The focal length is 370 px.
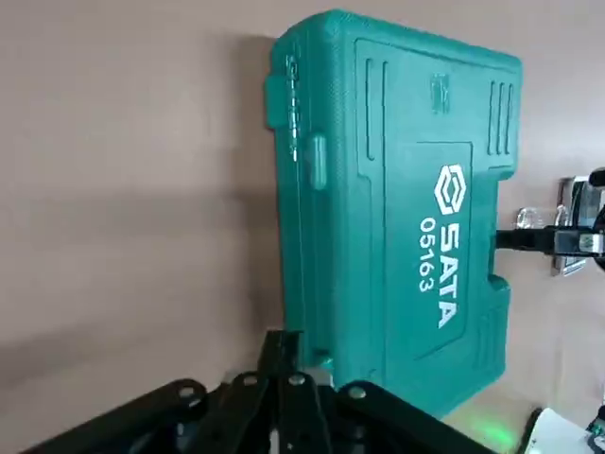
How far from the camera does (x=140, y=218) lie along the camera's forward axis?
0.231m

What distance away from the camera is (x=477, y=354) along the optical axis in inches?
14.42

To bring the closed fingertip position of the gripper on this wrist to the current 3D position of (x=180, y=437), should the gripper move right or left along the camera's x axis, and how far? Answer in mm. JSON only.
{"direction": "left", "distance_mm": 18}

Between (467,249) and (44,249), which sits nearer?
(44,249)

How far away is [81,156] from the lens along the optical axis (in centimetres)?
20.8

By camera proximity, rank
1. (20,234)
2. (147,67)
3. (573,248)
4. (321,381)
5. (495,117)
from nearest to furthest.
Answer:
(20,234)
(147,67)
(321,381)
(495,117)
(573,248)

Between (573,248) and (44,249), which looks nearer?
(44,249)

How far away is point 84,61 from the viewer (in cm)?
20.3

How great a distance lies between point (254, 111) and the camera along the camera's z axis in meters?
0.273

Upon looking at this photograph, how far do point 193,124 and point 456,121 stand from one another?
20.3 cm

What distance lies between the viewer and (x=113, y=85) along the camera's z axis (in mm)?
213

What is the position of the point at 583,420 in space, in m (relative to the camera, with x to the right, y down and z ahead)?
(0.817, 0.550, 1.066)

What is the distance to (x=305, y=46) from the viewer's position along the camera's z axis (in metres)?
0.233

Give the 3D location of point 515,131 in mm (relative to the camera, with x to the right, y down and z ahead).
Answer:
(203, -96, 349)

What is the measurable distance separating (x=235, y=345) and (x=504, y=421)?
63.1 cm

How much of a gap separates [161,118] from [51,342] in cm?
14.8

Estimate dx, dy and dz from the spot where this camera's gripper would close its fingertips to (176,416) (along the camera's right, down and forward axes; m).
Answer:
(-0.026, -0.002, -0.059)

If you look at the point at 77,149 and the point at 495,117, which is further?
the point at 495,117

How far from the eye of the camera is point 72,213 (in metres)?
0.208

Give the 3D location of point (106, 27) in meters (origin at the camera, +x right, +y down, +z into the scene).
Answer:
(-0.113, -0.117, 0.208)

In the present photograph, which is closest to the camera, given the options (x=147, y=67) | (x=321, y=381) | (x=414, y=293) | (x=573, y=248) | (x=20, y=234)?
(x=20, y=234)

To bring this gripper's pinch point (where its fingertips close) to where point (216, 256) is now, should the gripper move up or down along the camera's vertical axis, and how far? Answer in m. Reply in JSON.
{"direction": "up", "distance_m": 0.033}

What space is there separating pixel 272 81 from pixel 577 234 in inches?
13.94

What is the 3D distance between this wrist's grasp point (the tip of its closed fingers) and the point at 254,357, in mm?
155

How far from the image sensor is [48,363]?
209mm

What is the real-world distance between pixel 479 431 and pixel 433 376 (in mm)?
394

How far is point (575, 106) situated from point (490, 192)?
560 mm
